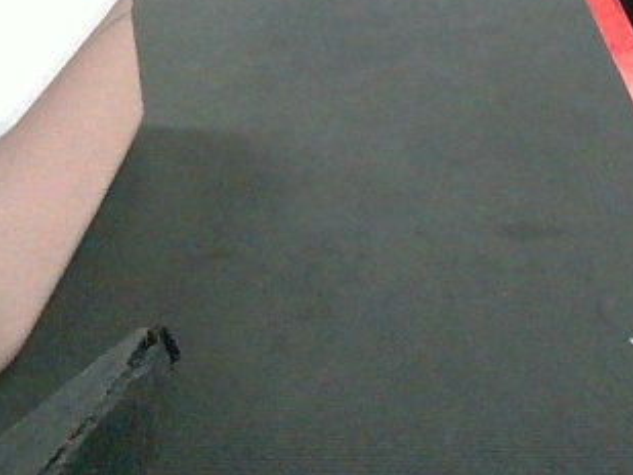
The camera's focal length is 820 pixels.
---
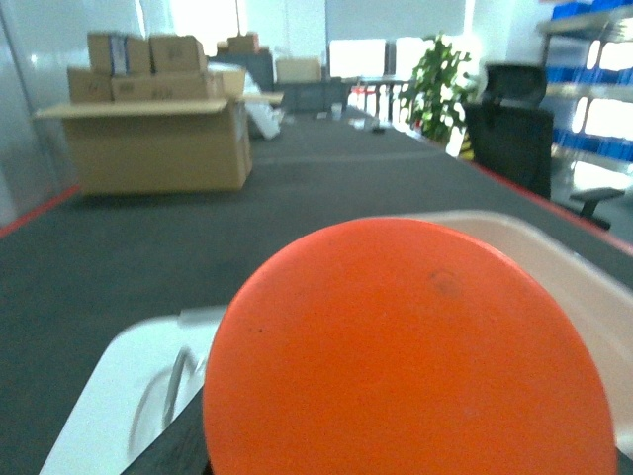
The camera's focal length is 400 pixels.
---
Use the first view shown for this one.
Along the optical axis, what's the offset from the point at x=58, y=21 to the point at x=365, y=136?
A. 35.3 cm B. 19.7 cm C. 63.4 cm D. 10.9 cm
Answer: B.
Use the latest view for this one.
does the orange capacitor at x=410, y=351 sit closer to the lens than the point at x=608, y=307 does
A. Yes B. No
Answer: A.
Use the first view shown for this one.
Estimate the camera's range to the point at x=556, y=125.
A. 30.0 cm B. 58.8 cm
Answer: B.
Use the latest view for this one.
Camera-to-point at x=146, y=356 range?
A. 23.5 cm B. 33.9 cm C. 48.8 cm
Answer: C.
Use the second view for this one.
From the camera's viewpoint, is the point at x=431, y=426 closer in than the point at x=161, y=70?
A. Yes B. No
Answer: A.
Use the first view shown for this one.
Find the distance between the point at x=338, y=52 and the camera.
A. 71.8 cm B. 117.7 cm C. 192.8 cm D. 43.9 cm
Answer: A.
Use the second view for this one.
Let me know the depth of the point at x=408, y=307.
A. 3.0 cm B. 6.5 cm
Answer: B.
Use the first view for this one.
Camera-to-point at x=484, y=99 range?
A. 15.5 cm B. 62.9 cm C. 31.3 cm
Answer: B.
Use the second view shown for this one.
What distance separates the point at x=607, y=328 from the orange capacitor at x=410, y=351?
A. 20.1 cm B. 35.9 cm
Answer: B.
